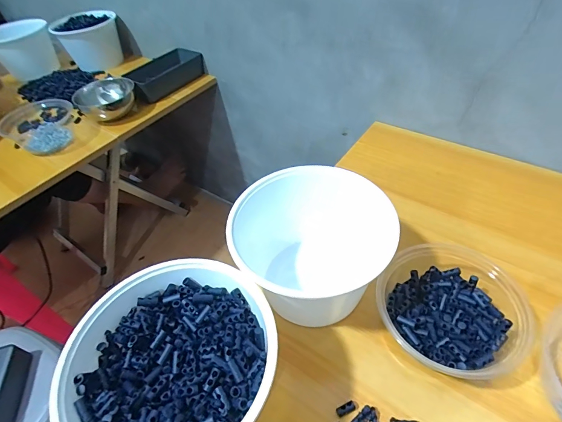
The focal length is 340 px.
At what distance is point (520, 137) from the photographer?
52.2cm

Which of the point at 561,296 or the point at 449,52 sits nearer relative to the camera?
the point at 561,296

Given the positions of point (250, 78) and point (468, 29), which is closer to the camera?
point (468, 29)

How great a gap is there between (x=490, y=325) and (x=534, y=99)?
345 mm

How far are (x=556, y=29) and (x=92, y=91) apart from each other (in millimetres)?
801

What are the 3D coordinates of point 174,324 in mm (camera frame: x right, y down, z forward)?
(-101, 107, 317)

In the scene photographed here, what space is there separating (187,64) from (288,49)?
0.31 meters

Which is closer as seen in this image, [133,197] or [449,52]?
[449,52]

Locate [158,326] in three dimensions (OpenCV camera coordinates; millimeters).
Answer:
(-114, 106, 310)

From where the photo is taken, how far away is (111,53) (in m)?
0.95

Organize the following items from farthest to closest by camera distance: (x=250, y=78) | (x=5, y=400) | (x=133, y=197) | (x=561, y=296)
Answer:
(x=133, y=197) → (x=250, y=78) → (x=5, y=400) → (x=561, y=296)

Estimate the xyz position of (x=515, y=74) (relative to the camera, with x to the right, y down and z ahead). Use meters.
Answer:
(0.327, -0.191, 0.468)

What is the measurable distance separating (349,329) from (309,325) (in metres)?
0.05

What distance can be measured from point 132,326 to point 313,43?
0.55m

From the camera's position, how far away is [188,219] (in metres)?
1.25

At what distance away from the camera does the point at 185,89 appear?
2.658 feet

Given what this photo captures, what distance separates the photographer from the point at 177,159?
114.7cm

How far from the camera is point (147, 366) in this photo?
29.5cm

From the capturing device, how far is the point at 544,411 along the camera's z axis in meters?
0.31

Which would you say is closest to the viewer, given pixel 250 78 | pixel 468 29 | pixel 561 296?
pixel 561 296

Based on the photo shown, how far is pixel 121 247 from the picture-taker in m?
1.18

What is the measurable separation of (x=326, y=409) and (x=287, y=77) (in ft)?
2.02

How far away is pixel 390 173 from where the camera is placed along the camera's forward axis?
54.2 cm
